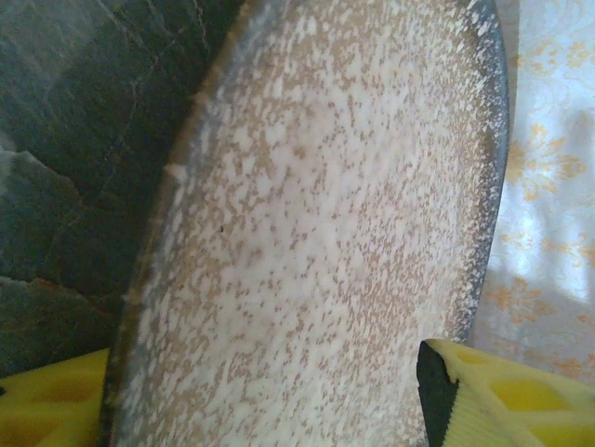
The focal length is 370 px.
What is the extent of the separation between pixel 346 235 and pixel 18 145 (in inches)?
3.81

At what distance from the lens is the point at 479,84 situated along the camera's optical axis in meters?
0.194

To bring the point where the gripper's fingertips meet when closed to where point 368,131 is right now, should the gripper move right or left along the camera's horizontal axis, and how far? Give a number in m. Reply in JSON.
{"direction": "right", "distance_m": 0.025}

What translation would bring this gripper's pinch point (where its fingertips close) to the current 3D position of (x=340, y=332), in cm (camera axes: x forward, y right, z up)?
(4.9, 1.7, -0.8)

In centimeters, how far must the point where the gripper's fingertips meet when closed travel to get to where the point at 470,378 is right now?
4.1

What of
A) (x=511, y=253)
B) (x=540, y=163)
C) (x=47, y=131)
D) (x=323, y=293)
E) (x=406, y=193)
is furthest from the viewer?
(x=511, y=253)

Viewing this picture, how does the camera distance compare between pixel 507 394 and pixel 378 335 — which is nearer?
pixel 507 394

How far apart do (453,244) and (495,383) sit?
16.9 cm

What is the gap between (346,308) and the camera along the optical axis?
0.143 metres

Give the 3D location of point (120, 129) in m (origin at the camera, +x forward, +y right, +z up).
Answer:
(0.076, -0.036, 0.020)

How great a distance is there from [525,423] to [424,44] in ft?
0.442

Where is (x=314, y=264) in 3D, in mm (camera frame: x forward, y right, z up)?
(120, 7, -13)

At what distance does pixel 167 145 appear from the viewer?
8.5cm

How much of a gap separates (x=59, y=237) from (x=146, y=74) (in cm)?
3.8

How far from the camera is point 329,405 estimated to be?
0.488 ft

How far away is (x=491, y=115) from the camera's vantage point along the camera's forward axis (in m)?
0.218

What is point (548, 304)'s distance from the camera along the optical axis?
1.032 feet

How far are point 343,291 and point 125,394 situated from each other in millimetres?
86

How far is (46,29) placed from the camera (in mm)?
63

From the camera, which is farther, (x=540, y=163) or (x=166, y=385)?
(x=540, y=163)

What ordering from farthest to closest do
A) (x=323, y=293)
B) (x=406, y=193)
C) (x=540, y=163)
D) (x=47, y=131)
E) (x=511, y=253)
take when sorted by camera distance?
(x=511, y=253), (x=540, y=163), (x=406, y=193), (x=323, y=293), (x=47, y=131)

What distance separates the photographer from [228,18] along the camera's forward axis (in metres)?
0.090

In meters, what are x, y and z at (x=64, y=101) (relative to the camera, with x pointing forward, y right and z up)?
(0.068, -0.043, 0.023)

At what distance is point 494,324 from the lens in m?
0.366

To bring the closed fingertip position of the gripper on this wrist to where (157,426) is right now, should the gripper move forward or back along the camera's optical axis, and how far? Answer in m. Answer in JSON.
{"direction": "back", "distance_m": 0.019}

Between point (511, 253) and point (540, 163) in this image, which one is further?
point (511, 253)

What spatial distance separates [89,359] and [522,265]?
331 millimetres
